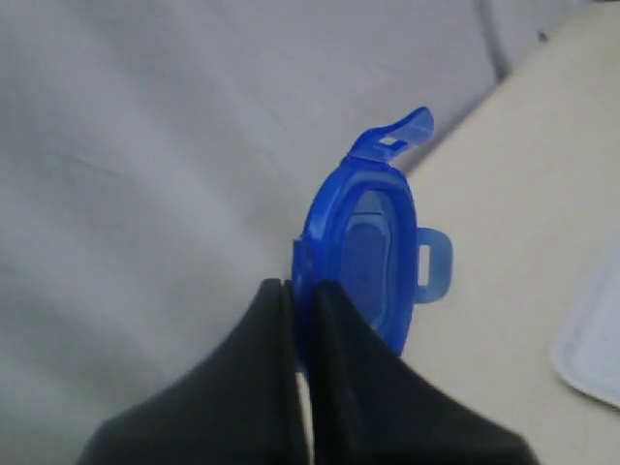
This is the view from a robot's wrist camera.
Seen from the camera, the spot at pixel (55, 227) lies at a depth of 49cm.
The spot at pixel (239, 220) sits 61cm from the camera.
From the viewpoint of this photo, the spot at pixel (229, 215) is 60cm away.
